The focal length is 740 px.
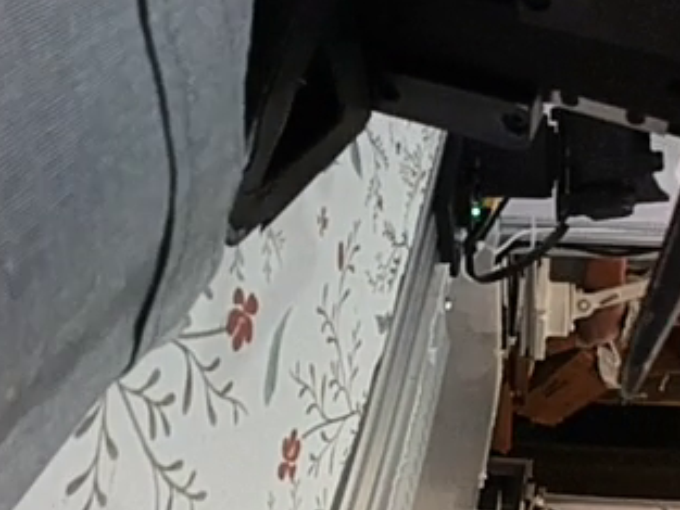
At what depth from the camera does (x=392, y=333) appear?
364 mm

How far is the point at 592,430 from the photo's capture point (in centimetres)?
464.4

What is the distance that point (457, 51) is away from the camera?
197 millimetres

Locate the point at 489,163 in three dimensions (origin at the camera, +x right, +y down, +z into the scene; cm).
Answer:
(10.5, -6.3, 50.9)

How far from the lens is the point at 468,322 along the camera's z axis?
2.002 ft

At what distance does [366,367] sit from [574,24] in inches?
7.67

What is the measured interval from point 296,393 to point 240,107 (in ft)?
0.366

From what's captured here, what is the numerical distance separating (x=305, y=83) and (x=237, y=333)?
7.0cm

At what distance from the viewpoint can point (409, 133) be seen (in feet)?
1.255

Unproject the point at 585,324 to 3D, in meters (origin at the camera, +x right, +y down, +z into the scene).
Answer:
(0.507, 0.145, 1.471)

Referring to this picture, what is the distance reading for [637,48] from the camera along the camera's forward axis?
0.549ft

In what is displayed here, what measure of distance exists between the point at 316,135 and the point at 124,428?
93 millimetres

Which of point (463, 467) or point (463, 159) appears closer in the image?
point (463, 159)

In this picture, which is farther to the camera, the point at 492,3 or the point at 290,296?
the point at 290,296

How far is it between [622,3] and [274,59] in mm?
81

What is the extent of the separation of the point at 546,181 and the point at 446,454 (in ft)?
0.703

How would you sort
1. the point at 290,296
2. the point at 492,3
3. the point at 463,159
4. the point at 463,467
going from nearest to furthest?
the point at 492,3
the point at 290,296
the point at 463,159
the point at 463,467

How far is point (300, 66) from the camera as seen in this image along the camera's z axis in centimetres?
17.3

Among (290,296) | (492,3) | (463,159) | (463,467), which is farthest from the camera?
(463,467)

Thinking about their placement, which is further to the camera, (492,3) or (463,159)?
(463,159)

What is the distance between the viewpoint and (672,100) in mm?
175

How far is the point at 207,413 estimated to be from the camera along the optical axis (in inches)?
7.04

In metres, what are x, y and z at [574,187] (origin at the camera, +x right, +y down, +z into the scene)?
(0.158, -0.044, 0.480)
